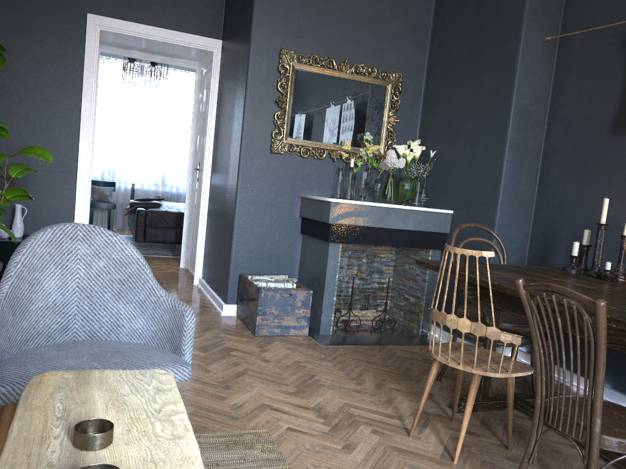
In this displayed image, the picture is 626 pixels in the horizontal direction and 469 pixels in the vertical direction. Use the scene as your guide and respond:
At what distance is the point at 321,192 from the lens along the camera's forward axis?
430cm

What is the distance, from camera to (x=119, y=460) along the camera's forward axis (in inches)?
34.7

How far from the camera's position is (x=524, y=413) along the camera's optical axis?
2766mm

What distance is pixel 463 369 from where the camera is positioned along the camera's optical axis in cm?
218

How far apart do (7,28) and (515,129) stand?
13.1 ft

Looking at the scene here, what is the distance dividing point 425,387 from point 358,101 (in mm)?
2622

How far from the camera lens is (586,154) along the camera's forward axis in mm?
3316

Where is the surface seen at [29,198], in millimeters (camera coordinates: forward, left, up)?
(3539, 1850, 294)

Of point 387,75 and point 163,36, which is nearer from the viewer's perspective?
point 387,75

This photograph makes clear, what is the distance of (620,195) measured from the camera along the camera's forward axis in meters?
3.09

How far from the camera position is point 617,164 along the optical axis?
3.12 metres

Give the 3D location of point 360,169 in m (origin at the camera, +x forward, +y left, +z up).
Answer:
(4.39, -0.38, 0.60)

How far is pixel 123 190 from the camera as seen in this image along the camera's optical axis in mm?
9086

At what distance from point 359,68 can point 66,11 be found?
2482mm

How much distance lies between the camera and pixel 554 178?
139 inches

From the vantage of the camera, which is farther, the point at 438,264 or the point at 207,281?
the point at 207,281

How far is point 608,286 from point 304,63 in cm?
266

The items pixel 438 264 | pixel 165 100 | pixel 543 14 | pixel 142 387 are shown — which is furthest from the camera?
pixel 165 100

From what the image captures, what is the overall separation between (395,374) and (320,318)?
0.83 m

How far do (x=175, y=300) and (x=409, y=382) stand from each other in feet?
5.38

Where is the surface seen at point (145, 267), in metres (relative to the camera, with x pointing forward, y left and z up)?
(1.94, 0.60, -0.09)

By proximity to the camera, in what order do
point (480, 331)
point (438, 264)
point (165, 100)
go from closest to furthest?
point (480, 331), point (438, 264), point (165, 100)

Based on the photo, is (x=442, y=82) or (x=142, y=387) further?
(x=442, y=82)
